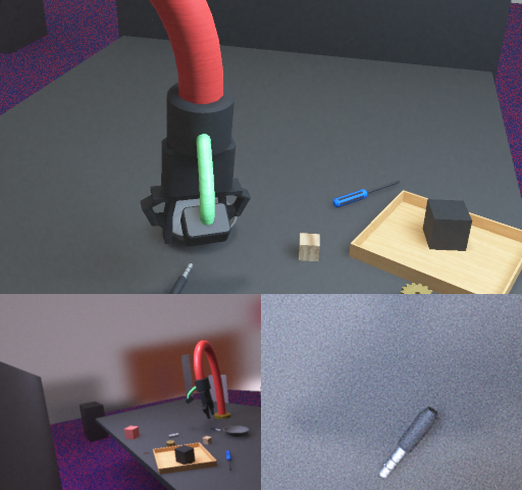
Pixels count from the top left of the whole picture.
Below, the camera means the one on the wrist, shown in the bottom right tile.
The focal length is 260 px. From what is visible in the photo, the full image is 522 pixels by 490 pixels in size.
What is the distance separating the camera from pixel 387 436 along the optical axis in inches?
6.97

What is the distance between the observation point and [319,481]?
197 millimetres

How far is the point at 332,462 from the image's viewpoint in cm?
18.7

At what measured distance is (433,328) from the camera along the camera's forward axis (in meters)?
0.146

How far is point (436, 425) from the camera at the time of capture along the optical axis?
173mm

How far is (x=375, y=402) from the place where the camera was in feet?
0.546

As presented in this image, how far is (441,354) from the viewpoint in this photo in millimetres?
152

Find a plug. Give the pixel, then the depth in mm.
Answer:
(410, 438), 164 mm

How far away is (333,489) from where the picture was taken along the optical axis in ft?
0.655
